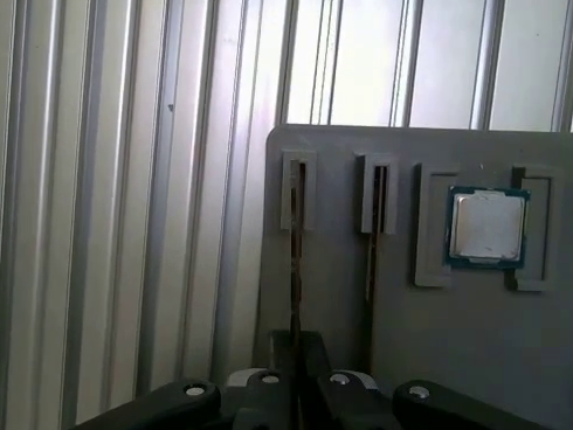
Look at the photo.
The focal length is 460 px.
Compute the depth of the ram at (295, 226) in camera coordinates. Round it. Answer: 21 cm
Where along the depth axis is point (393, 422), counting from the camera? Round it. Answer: 9 cm
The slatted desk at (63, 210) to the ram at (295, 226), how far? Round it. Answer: 12 cm
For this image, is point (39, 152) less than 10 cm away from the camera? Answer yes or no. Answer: no
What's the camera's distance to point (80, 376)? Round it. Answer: 24 cm
